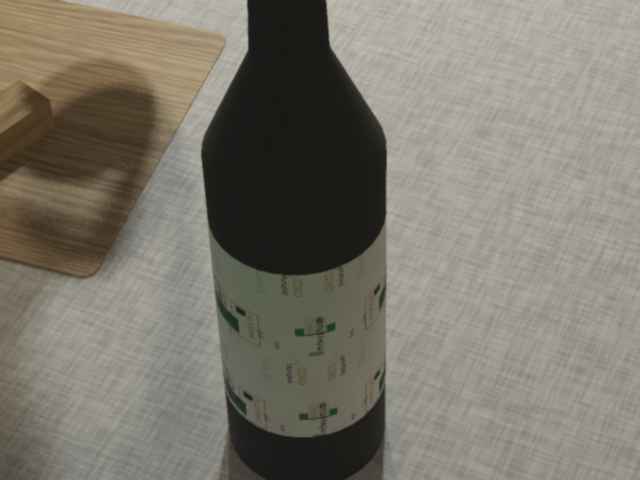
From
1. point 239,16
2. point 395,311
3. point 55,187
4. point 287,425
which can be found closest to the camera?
point 287,425

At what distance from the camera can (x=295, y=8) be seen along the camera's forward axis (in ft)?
2.137

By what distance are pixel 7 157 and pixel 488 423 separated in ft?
1.039

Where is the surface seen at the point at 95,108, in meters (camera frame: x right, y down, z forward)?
(-0.129, -0.075, 1.015)

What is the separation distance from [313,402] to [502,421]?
0.384 feet

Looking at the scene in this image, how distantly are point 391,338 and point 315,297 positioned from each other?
16.6 cm

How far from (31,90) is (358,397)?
308 millimetres

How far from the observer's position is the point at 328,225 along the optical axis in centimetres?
70.6

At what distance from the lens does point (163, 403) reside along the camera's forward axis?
2.853 ft

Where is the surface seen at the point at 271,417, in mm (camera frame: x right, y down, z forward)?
(-22, 80, 798)

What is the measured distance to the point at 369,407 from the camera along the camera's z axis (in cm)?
81.2

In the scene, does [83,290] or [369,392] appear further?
[83,290]

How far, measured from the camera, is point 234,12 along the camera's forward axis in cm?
107.2

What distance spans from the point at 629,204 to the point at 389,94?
0.512ft

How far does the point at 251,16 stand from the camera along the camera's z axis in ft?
2.176

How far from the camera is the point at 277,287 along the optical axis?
730 millimetres

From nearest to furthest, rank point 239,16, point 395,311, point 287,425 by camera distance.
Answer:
point 287,425 → point 395,311 → point 239,16

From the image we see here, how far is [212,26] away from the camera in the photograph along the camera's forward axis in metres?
1.063

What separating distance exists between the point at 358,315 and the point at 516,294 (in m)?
0.177

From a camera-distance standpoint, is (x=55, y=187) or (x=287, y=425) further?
(x=55, y=187)

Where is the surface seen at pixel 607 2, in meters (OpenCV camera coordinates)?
(0.174, -0.144, 1.070)

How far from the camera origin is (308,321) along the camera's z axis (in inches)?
29.33
